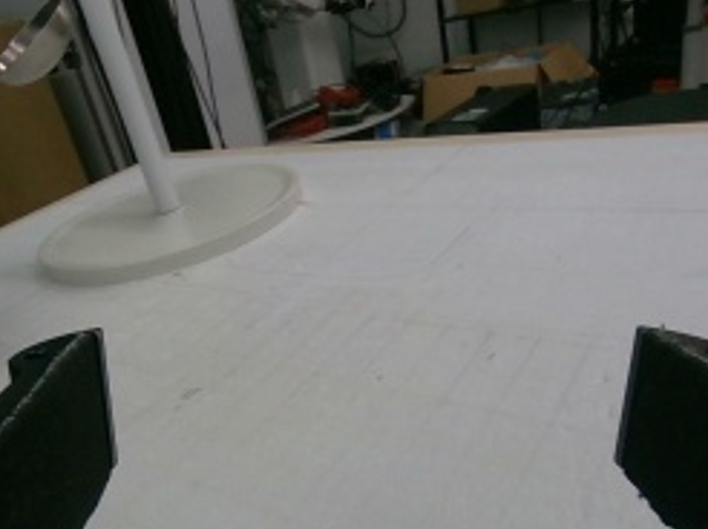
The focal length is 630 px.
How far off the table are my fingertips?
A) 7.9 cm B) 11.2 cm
A
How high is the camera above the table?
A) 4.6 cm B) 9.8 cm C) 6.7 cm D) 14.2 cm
D
